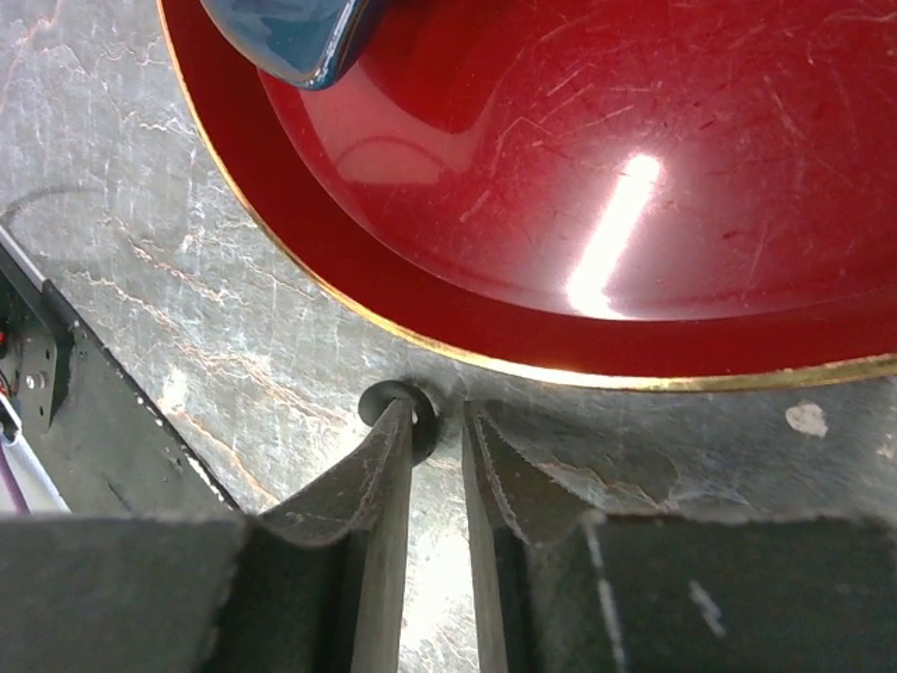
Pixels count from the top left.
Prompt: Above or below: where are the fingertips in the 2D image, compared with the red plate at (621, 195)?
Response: In the 2D image, the fingertips are below the red plate at (621, 195).

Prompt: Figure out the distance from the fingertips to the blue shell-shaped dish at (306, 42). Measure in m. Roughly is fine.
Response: Measured at the fingertips, my distance to the blue shell-shaped dish at (306, 42) is 0.10 metres.

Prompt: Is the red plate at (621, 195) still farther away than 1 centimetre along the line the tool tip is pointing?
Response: Yep.

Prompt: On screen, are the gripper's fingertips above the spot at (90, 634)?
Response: Yep.

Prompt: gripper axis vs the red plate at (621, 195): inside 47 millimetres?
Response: Nope.

